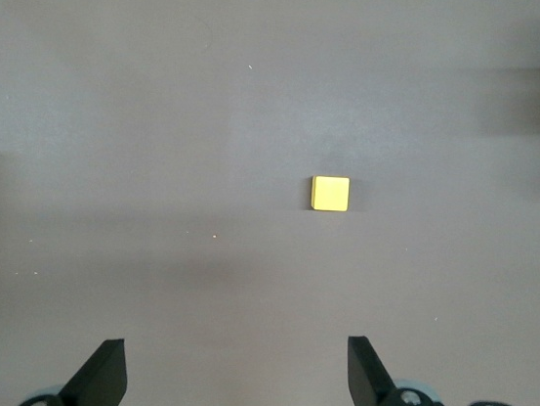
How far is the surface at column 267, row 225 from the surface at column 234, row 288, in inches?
Just about 4.7in.
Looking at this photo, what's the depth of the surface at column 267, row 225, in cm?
Approximately 61.9cm.
